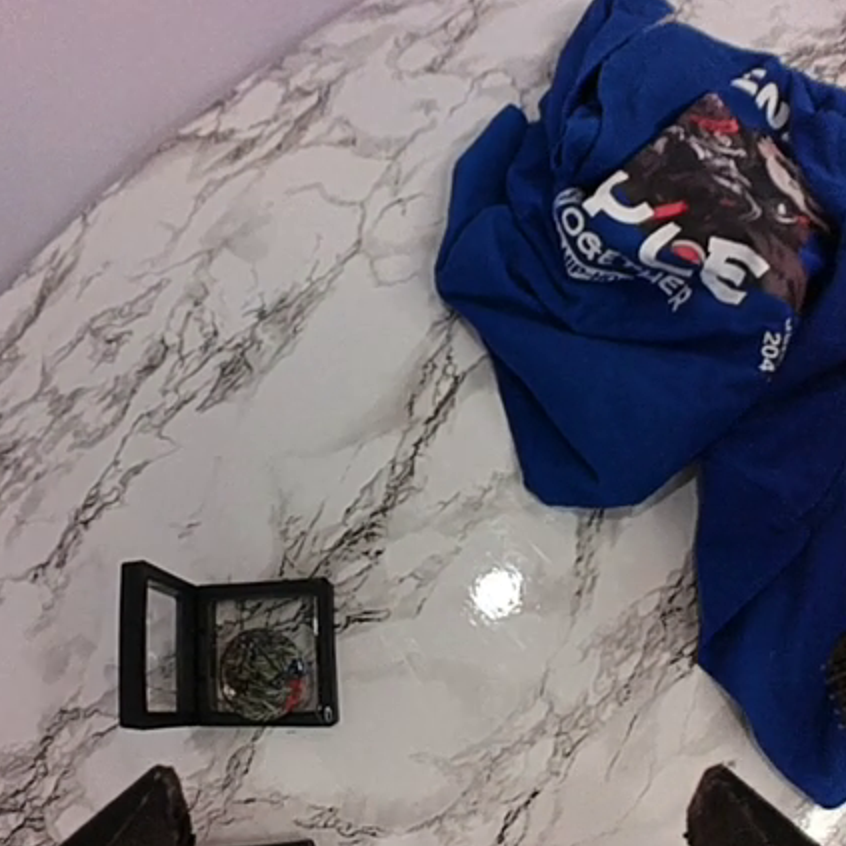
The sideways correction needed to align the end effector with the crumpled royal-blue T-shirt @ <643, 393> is 9.6 centimeters right.
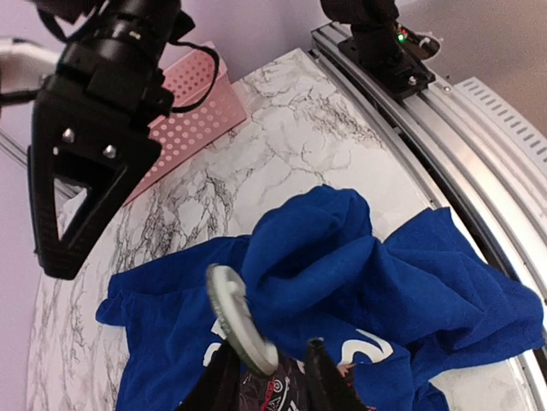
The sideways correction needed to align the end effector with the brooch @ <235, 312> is 1.1 centimeters left.
